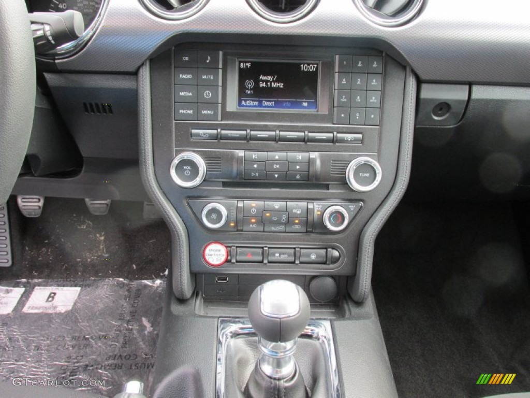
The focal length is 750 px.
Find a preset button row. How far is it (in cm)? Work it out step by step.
Location: (282, 134)
Edges: (191, 129), (376, 125)
Apparent size = sqrt((376 - 191)**2 + (129 - 125)**2) = 185 px
Physical size ~ 20.9 cm
Depth = focal length * physical size / apparent size = 750 * 20.9 / 185 = 84.7 cm
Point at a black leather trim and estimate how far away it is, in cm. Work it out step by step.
Location: (159, 196)
Edges: (140, 69), (186, 298)
Apparent size = sqrt((186 - 140)**2 + (298 - 69)**2) = 234 px
Physical size ~ 27.0 cm
Depth = focal length * physical size / apparent size = 750 * 27.0 / 234 = 86.5 cm
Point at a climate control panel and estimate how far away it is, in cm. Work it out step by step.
Location: (275, 215)
Edges: (193, 212), (355, 216)
Apparent size = sqrt((355 - 193)**2 + (216 - 212)**2) = 162 px
Physical size ~ 18.7 cm
Depth = focal length * physical size / apparent size = 750 * 18.7 / 162 = 86.6 cm
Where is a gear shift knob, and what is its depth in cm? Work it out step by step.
Location: (278, 326)
Edges: (277, 379), (279, 280)
Apparent size = sqrt((279 - 277)**2 + (379 - 280)**2) = 99 px
Physical size ~ 9.4 cm
Depth = focal length * physical size / apparent size = 750 * 9.4 / 99 = 71.2 cm
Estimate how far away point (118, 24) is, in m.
0.808
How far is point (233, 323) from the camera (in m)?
0.845
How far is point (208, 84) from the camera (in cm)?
84.0
